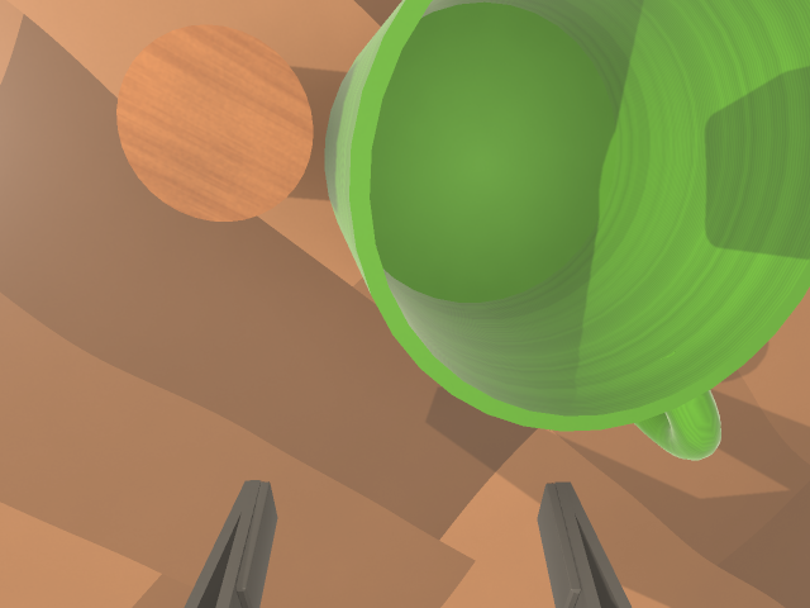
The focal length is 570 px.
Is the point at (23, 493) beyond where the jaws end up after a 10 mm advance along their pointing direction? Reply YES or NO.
YES.
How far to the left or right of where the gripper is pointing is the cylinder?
Left 34 mm.
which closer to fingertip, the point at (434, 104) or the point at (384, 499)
The point at (384, 499).
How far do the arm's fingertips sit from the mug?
98 mm.
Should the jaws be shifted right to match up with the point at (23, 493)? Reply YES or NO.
NO.
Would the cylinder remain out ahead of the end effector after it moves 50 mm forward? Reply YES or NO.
NO.
